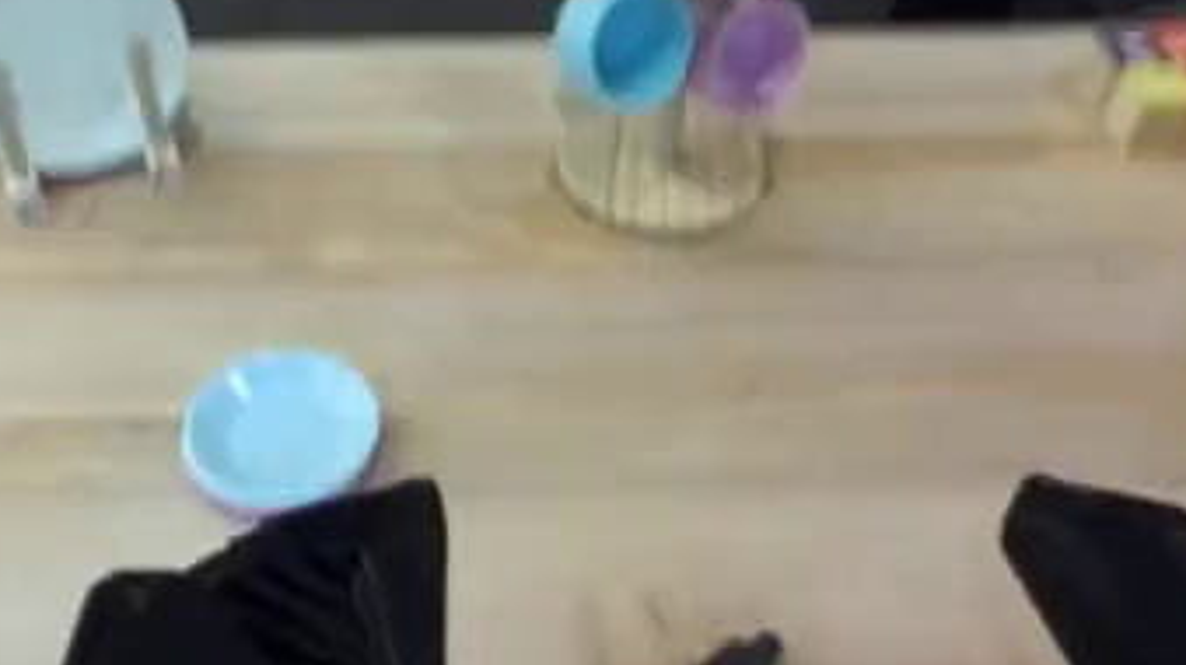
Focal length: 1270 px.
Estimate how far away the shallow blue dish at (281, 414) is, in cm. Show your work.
Physical size ~ 7.9 cm
Edge pixels: (183, 434), (379, 434)
Apparent size = 379 - 183 = 196 px
Distance = focal length * physical size / apparent size = 1270 * 7.9 / 196 = 51.2 cm
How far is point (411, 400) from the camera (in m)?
0.54
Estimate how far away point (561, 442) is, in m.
0.53
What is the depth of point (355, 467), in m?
0.50
